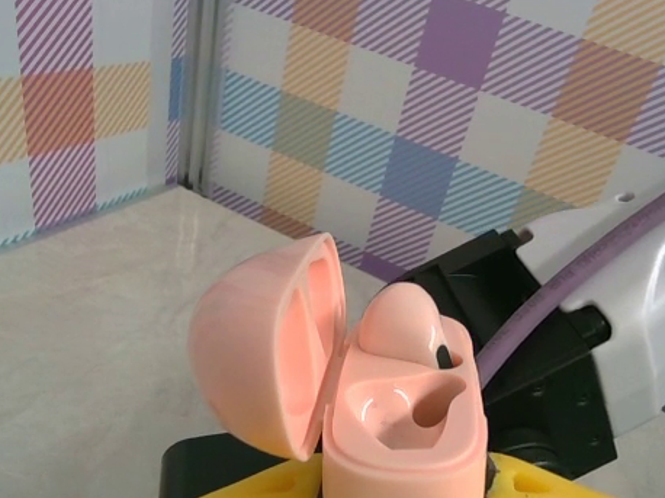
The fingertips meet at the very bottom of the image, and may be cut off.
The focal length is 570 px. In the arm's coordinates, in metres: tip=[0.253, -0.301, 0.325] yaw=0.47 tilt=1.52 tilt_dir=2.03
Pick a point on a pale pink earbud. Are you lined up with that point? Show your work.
Pale pink earbud: pixel (400, 325)
Spot straight below the gripper: (404, 489)
Gap right in the image ≈ -0.008 m
Gap up in the image ≈ 0.005 m
Image right, in the arm's axes = (cos(yaw), sin(yaw)) = (cos(0.47), sin(0.47)) = (0.892, 0.453)
Image up, in the arm's axes = (-sin(yaw), cos(yaw)) = (-0.453, 0.892)
Move = gap right · image right + gap up · image up = -0.008 · (0.892, 0.453) + 0.005 · (-0.453, 0.892) = (-0.009, 0.001) m
New position = tip + move = (0.253, -0.301) + (-0.009, 0.001) = (0.244, -0.300) m
Distance to move = √((-0.009)² + 0.001²) = 0.009 m
Lined up (within 0.02 m)? 0.009 < 0.02, so yes
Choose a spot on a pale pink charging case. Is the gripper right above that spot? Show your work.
Pale pink charging case: pixel (280, 373)
Spot straight below the gripper: (404, 489)
Gap right in the image ≈ -0.022 m
Gap up in the image ≈ -0.013 m, ignoring height (the point only appears above the landing spot because of the viewpoint)
Image right, in the arm's axes = (cos(yaw), sin(yaw)) = (cos(0.47), sin(0.47)) = (0.892, 0.453)
Image up, in the arm's axes = (-sin(yaw), cos(yaw)) = (-0.453, 0.892)
Move = gap right · image right + gap up · image up = -0.022 · (0.892, 0.453) + (-0.013) · (-0.453, 0.892) = (-0.014, -0.022) m
New position = tip + move = (0.253, -0.301) + (-0.014, -0.022) = (0.239, -0.323) m
Distance to move = √((-0.014)² + (-0.022)²) = 0.026 m
Lined up (within 0.02 m)? 0.026 ≥ 0.02, so no
